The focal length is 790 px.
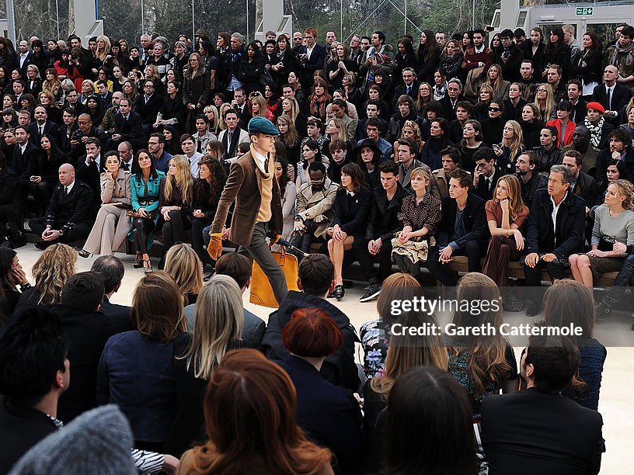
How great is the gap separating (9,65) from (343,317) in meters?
13.4

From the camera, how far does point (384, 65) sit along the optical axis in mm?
11365

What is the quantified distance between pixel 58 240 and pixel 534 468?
758 cm

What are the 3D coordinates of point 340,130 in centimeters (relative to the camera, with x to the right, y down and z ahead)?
(28, -125, 926)

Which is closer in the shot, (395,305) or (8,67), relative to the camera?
(395,305)

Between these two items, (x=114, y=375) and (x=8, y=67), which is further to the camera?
(x=8, y=67)

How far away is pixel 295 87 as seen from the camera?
11.4 meters

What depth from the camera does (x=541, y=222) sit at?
684cm

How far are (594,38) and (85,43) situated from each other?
1127 cm

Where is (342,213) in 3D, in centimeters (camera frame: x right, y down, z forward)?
(24, -24, 765)

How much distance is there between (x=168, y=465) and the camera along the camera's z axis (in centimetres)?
286

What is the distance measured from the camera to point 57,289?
13.3 ft

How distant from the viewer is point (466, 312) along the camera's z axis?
3637 millimetres

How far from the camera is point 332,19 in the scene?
50.2 feet

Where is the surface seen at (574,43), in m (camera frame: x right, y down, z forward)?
(4.31, -3.26, 13.35)

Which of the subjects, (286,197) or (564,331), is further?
(286,197)

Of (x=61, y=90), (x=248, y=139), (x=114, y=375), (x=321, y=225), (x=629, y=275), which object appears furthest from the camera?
(x=61, y=90)

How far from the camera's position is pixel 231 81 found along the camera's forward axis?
1251 centimetres

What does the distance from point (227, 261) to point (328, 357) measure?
116cm

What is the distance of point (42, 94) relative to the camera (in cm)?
1222

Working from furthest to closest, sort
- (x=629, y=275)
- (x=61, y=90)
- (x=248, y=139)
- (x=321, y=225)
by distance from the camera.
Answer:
(x=61, y=90) → (x=248, y=139) → (x=321, y=225) → (x=629, y=275)

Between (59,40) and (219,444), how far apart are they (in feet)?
52.9

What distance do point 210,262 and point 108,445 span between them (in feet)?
24.0
